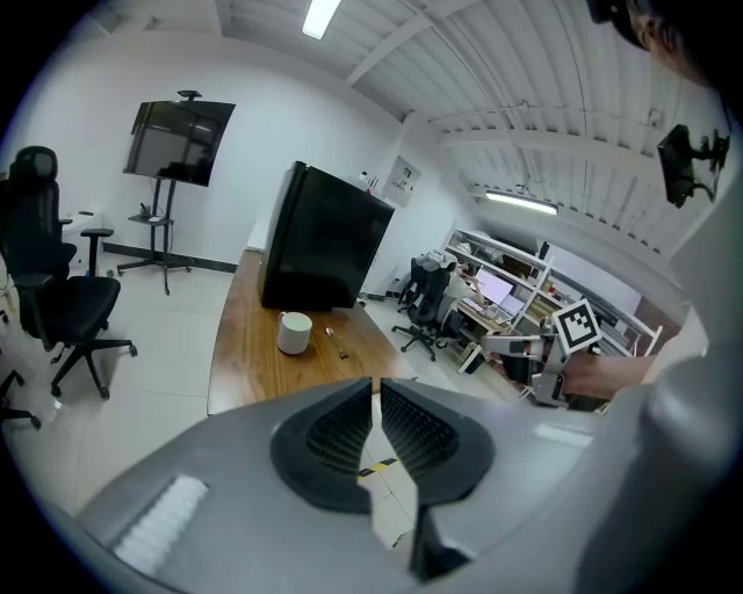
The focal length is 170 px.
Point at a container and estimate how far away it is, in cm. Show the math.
Location: (293, 332)
Opposite edges: (277, 332), (309, 335)
Size in the image = √((309 − 277)² + (335 − 332)²) = 32 px
True size ≈ 8.3 cm
Depth = focal length × true size ÷ size in the image = 170 × 8.3 ÷ 32 = 44.1 cm
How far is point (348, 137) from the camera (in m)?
1.66
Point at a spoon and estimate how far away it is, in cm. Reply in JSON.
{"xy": [336, 340], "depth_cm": 57.9}
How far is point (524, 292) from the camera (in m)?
2.42
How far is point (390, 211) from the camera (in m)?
0.62
